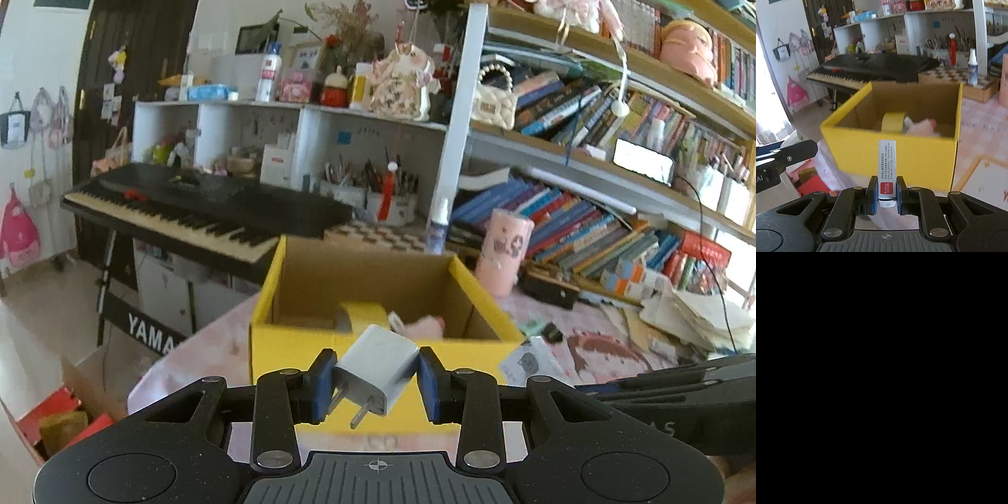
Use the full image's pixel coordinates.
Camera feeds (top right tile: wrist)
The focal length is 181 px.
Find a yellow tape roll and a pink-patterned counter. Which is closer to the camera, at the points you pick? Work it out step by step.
Yellow tape roll: at (892, 121), depth ≈ 35.3 cm
Pink-patterned counter: at (1000, 170), depth ≈ 30.0 cm
Compare the depths: 30.0 < 35.3
Closer to the camera: pink-patterned counter
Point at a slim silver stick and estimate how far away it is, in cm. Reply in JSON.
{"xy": [886, 170], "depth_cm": 13.2}
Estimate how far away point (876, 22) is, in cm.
105.9
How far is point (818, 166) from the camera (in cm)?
54.3
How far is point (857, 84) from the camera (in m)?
0.78
